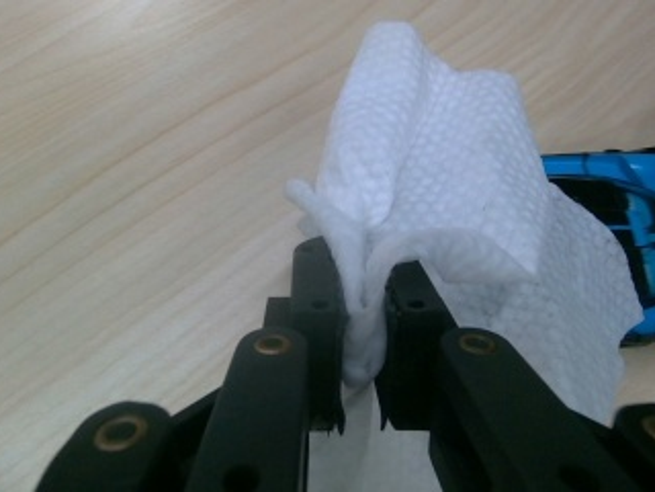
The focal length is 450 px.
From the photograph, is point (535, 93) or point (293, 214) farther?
point (535, 93)

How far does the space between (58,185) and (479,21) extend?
188mm

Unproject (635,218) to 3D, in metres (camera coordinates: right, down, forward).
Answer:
(0.101, -0.009, 0.150)

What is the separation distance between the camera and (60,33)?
17.3cm

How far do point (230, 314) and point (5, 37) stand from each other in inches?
5.66

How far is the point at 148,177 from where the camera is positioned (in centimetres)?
15.8

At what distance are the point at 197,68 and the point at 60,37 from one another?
0.06 meters

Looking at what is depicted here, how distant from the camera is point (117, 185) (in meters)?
0.16

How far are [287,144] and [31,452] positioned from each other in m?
0.13

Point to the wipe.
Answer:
(447, 173)

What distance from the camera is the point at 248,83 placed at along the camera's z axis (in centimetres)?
17.6

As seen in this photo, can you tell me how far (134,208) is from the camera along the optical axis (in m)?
0.15

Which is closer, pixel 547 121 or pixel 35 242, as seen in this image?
pixel 35 242

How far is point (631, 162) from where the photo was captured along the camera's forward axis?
0.15m

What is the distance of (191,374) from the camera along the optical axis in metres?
0.14

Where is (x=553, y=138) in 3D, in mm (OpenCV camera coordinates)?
(93, -44, 186)

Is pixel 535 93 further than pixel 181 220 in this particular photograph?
Yes

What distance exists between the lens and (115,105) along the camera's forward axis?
0.17 m
